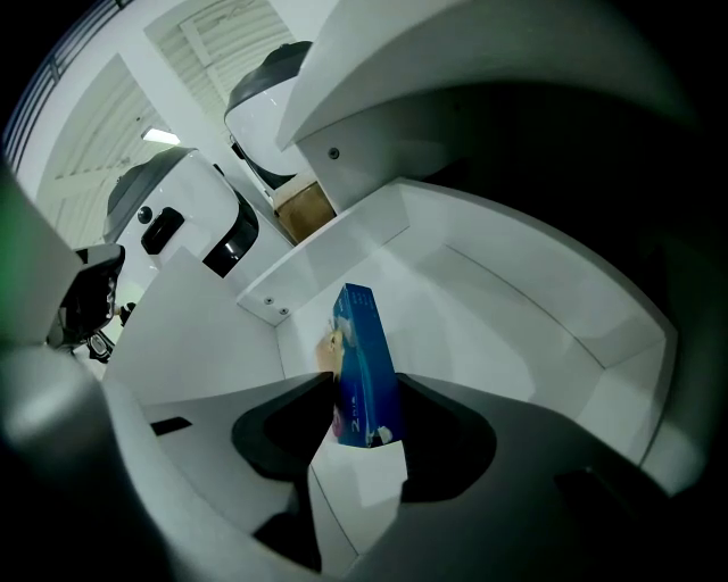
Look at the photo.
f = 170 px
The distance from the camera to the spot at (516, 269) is 13.1 cm.
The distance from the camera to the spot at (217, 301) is 17.8 cm.
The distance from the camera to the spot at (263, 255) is 59.3 cm.
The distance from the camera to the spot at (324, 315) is 23.7 cm.
